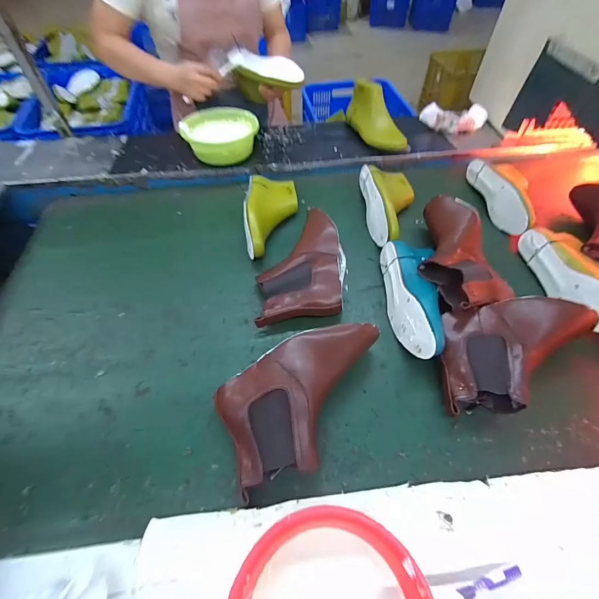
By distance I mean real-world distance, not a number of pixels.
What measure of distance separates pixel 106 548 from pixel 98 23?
109.3cm

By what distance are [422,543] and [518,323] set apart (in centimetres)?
34.6

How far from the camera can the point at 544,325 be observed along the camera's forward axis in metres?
0.510

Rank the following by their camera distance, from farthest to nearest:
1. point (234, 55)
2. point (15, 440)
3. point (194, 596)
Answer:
point (234, 55), point (15, 440), point (194, 596)

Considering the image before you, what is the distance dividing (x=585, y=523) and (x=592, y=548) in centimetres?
2.4

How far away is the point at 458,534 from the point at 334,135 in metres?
0.922

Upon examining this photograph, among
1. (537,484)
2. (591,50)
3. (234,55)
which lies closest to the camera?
(537,484)

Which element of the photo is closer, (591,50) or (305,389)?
(305,389)

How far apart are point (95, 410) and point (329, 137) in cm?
85.3

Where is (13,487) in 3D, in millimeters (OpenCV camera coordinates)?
(-393, 259, 448)

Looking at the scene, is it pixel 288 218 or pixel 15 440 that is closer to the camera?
pixel 15 440

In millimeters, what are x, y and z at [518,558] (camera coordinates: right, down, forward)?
(252, 297, 374)

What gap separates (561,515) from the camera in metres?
0.399

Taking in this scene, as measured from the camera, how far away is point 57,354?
56.5 cm

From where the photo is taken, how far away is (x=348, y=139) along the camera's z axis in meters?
0.919

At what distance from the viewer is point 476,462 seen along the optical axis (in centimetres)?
45.6

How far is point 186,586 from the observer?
0.361 meters

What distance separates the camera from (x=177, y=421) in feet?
1.642

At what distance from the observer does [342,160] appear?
85.6 centimetres

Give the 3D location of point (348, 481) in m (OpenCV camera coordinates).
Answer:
(0.067, 0.249, 0.446)

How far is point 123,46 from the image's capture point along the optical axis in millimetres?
758

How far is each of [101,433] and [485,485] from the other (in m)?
0.540

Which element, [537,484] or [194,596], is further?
[537,484]
